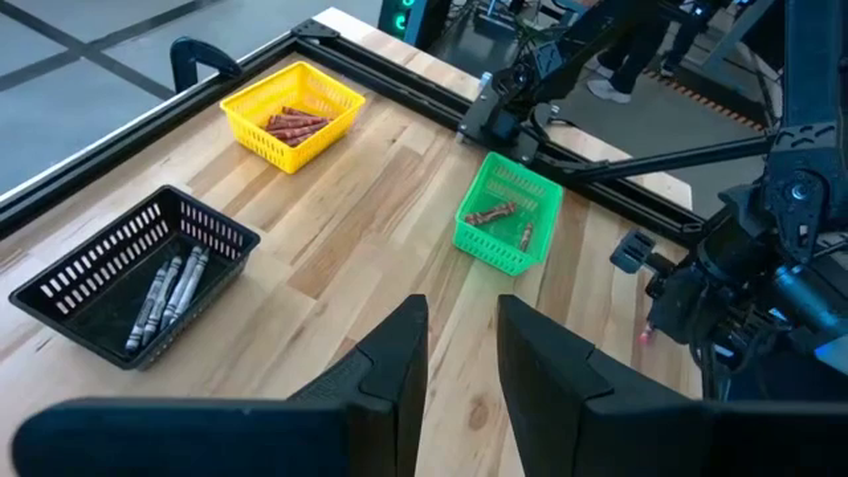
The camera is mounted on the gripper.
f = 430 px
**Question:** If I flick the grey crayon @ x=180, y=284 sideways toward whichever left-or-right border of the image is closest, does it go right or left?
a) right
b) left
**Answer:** b

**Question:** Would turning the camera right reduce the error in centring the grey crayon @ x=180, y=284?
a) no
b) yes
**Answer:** a

